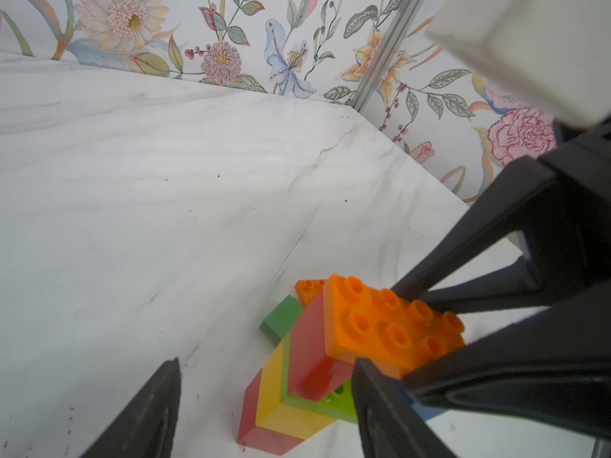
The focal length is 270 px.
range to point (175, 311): 21.3cm
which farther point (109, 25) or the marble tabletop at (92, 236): Point (109, 25)
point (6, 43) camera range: 34.4cm
